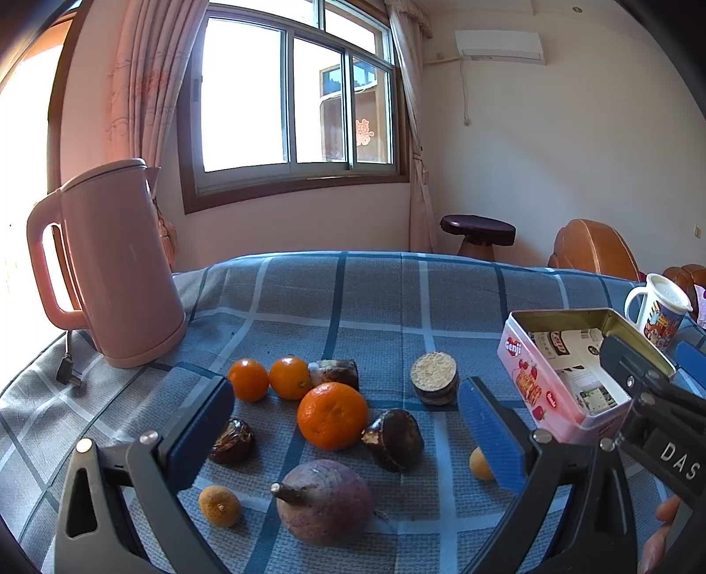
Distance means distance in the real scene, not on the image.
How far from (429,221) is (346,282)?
217.0cm

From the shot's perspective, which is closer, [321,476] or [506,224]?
[321,476]

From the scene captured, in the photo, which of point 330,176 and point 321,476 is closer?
point 321,476

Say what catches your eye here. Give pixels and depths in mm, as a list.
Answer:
- dark brown fruit [393, 439]: 146 mm
- dull purple root-like fruit [324, 508]: 97 mm
- blue checked table [375, 300]: 320 mm
- big orange [332, 415]: 159 mm
- small yellow fruit [219, 506]: 108 mm

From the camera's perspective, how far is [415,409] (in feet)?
0.666

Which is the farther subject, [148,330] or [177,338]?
[177,338]

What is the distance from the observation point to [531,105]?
1402 millimetres

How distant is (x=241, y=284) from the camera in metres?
0.346

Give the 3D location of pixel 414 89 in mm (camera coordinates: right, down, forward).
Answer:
(574, -1744, 1656)

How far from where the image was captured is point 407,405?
208mm

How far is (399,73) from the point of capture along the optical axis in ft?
5.348

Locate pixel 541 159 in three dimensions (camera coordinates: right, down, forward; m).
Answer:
(1.654, -1.200, 1.583)

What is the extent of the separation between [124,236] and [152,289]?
0.242 feet

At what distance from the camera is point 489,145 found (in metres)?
1.823

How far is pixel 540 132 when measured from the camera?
147.1cm

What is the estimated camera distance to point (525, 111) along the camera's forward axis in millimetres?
1464

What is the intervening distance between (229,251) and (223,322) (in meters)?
0.913

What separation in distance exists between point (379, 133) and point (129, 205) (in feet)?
7.048
